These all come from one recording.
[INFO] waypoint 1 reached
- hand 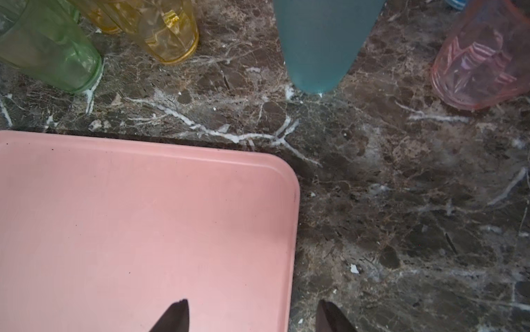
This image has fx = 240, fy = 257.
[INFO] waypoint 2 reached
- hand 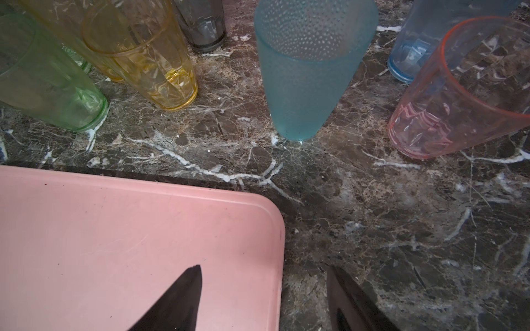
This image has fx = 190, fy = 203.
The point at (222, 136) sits 23.0 cm from the camera.
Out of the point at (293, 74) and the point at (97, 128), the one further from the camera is the point at (97, 128).
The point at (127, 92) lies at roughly 26.3 cm from the camera.
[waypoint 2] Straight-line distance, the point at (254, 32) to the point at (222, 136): 16.7 cm.
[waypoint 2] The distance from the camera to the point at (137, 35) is 21.3 cm.
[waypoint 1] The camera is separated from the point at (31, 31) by 20.3 cm.
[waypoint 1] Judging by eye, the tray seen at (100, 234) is 23.2 cm from the camera.
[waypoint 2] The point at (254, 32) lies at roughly 28.1 cm from the camera.
